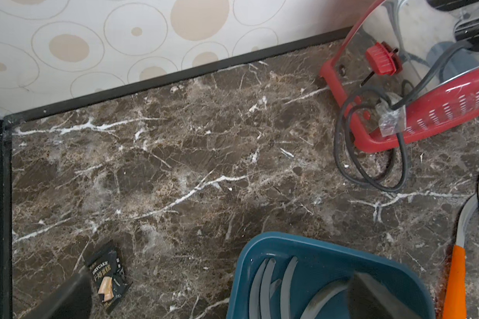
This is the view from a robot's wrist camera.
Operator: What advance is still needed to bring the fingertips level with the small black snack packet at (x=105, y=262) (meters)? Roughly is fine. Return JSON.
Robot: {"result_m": 0.20}
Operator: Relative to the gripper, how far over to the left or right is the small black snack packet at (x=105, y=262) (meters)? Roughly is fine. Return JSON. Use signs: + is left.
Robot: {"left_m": 0.17}
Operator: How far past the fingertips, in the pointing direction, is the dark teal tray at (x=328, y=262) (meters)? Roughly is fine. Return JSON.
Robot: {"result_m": 0.21}
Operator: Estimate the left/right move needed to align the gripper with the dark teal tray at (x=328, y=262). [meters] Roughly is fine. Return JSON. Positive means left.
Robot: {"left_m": -0.16}
